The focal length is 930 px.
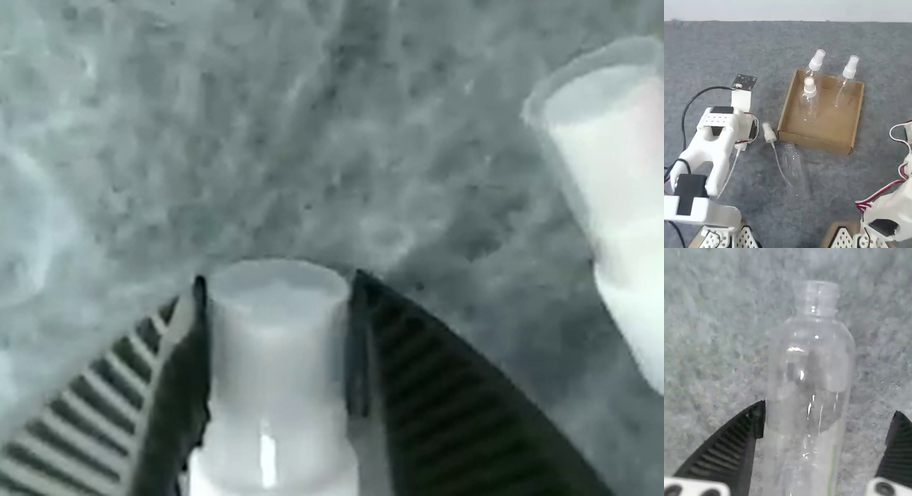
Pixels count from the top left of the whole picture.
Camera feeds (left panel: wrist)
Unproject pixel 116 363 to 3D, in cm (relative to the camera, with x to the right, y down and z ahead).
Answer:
(-2.5, 1.3, 11.0)

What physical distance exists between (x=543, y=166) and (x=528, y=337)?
0.94 inches

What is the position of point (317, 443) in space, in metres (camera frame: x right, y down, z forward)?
(-0.002, 0.026, 0.124)

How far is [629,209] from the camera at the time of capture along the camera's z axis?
10.8 centimetres

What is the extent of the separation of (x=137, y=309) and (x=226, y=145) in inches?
1.01

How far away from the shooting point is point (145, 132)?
11.7cm

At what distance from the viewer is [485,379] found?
0.360ft

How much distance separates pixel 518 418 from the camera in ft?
0.339

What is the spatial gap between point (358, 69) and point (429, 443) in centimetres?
4.6

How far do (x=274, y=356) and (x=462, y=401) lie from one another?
25 millimetres

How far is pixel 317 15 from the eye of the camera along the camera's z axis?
11.3 cm

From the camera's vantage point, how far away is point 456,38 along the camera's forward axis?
11.4 cm

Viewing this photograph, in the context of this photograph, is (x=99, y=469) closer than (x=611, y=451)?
Yes

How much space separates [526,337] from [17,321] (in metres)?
0.068

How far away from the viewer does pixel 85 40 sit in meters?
0.114

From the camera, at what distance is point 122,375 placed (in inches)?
4.26

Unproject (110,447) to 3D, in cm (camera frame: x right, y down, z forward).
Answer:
(-2.3, 2.1, 9.9)

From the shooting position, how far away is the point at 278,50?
4.49 inches

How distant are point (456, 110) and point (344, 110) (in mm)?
14
